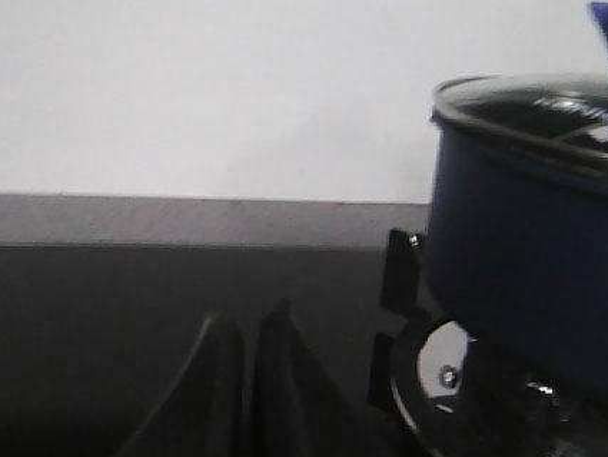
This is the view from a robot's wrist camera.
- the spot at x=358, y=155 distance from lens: 56.8cm.
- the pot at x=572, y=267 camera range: 25.3cm.
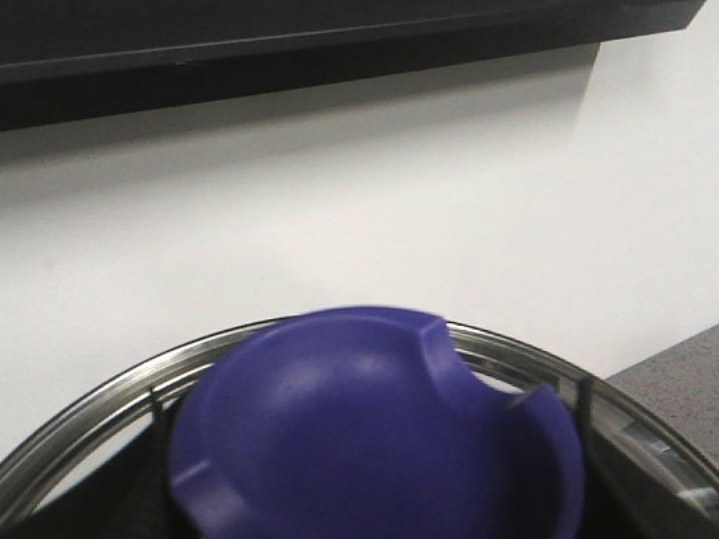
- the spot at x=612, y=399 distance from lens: 17.5cm.
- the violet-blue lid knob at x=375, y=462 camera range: 10.9cm.
